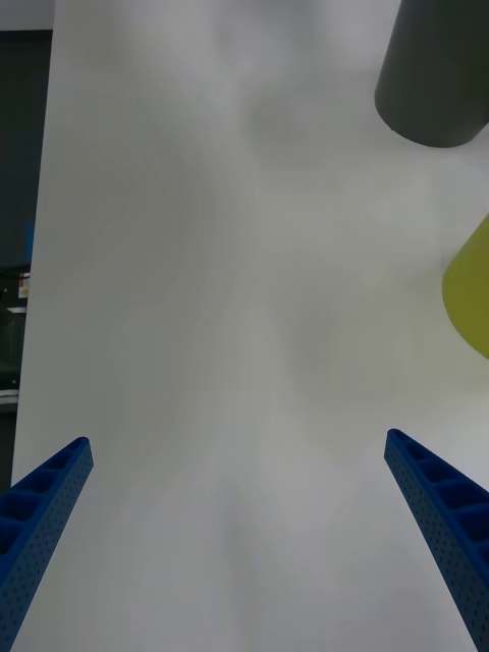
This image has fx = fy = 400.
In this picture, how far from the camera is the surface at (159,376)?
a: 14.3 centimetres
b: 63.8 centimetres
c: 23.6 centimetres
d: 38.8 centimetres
d
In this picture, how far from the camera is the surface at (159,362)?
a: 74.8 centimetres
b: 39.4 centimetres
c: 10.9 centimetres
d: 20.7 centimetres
b
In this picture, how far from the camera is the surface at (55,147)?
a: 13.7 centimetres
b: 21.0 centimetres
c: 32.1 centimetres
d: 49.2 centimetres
d
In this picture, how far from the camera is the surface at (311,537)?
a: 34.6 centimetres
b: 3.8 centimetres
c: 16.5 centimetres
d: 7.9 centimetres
a
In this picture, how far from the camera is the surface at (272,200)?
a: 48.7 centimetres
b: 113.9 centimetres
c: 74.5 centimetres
a
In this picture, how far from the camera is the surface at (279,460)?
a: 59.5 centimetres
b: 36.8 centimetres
b
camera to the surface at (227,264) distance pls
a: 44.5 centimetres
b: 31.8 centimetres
a
